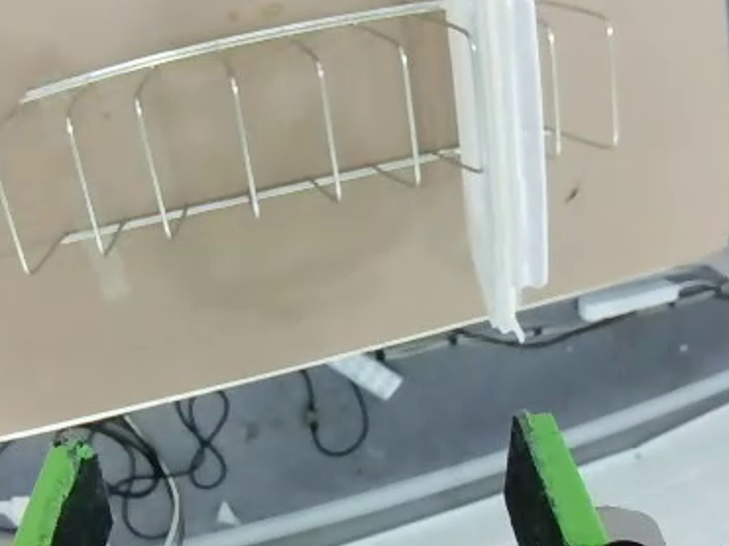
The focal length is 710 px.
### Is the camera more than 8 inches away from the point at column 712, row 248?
yes

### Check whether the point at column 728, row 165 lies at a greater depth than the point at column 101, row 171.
yes

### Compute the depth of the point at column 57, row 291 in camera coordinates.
16.4 inches

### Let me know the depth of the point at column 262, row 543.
68.2 inches

